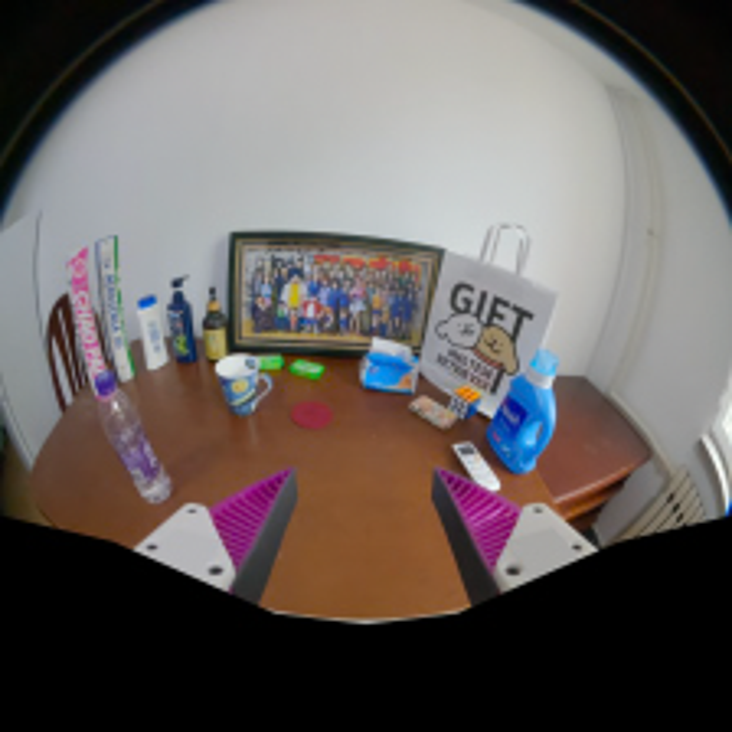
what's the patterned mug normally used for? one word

Drinking

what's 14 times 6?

14 times 6 is 84.

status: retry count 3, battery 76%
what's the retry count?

The retry count is 3.

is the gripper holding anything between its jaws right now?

No, it's empty.

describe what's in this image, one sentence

A gripper with two purple-ribbed fingers faces a brown wooden table holding a mug, bottles, a framed group photo, a gift bag, a remote and other household items against a white wall.

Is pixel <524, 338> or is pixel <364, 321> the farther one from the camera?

pixel <364, 321>

